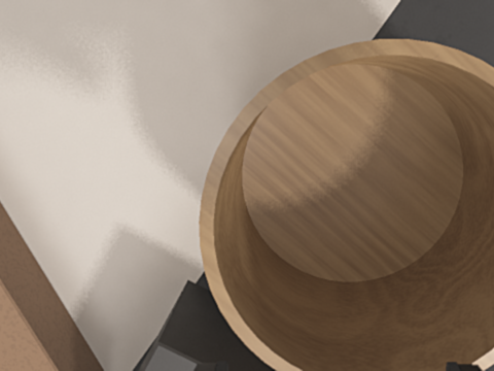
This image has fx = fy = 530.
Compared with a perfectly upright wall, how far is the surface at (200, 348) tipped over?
0°
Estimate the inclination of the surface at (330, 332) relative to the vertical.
1°
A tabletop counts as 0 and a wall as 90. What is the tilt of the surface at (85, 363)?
90°
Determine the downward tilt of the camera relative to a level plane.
77°
